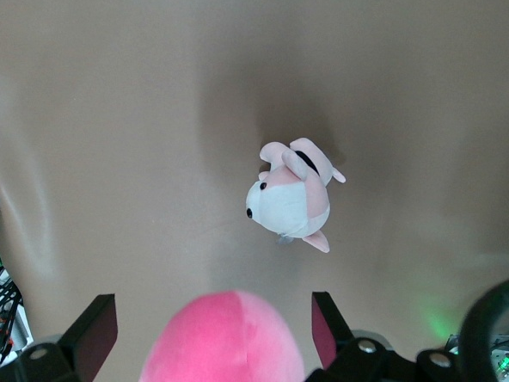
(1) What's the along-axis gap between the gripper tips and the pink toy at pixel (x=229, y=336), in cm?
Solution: 4 centimeters from the fingertips.
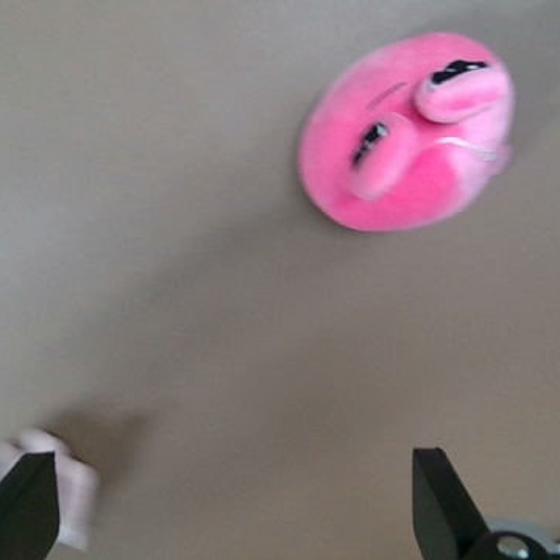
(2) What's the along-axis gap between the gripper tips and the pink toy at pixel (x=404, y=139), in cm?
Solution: 30 centimeters from the fingertips.
